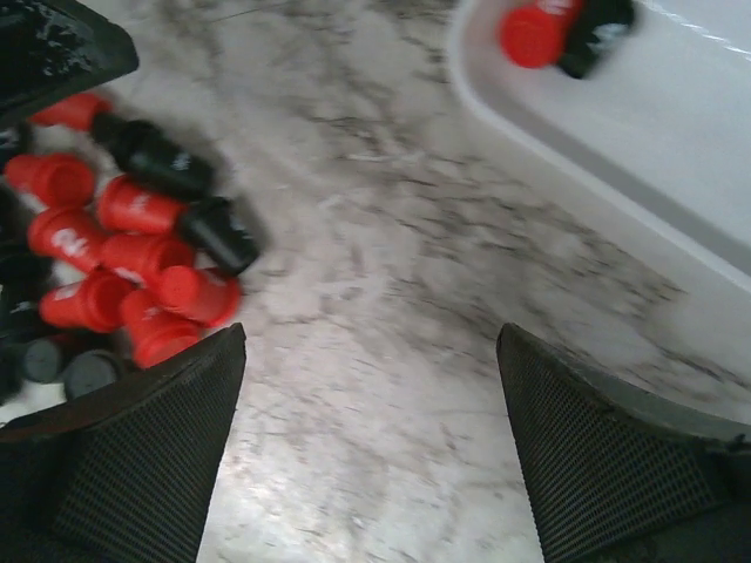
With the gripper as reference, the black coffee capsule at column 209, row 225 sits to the left.
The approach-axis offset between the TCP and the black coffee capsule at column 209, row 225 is 10.8 centimetres.
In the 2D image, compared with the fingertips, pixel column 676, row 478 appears lower.
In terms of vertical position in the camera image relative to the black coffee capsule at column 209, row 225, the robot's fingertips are further down.
